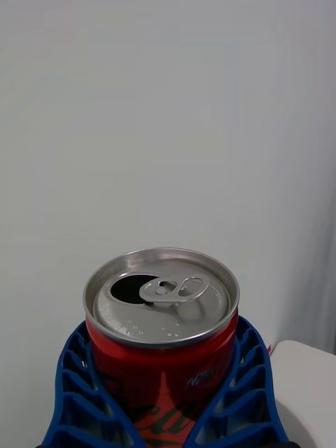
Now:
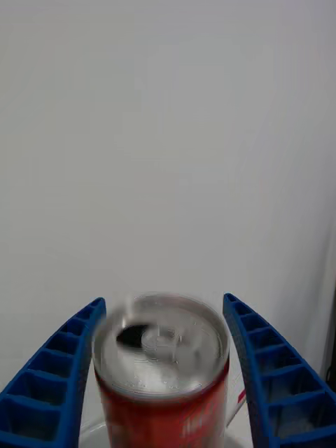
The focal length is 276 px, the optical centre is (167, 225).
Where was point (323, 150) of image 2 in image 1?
[321, 129]
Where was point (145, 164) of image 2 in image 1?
[172, 202]
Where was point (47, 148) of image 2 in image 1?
[108, 216]
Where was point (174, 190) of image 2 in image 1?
[196, 212]
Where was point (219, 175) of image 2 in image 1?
[229, 188]
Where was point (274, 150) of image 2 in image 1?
[274, 148]
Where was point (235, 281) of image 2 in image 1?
[251, 267]
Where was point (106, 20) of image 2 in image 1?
[132, 105]
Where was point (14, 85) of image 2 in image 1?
[82, 182]
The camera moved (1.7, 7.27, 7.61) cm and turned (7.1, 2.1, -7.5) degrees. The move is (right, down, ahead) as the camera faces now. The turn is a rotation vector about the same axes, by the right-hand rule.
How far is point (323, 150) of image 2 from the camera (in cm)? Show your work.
In image 1: (321, 129)
Lens distortion: small
With the camera's turn undone = (321, 129) rotated by (-7.1, -2.1, 7.5) degrees = (312, 186)
Disparity in y = 186 - 150 = 36 px
Pixels from centre = 186 - 225 = -39 px
Depth = (focal length × move down - pixels from centre × move ahead) / disparity = (276 × 7.27 - (-39) × 7.61) / 36 = (2006.52 - (-296.79)) / 36 = 2303.31 / 36 = 64.0 cm
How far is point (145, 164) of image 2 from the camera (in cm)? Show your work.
In image 1: (172, 202)
Lens distortion: small
With the camera's turn undone = (172, 202) rotated by (-7.1, -2.1, 7.5) degrees = (163, 236)
Disparity in y = 236 - 164 = 72 px
Pixels from centre = 236 - 225 = 11 px
Depth = (focal length × move down - pixels from centre × move ahead) / disparity = (276 × 7.27 - 11 × 7.61) / 72 = (2006.52 - 83.71) / 72 = 1922.81 / 72 = 26.7 cm
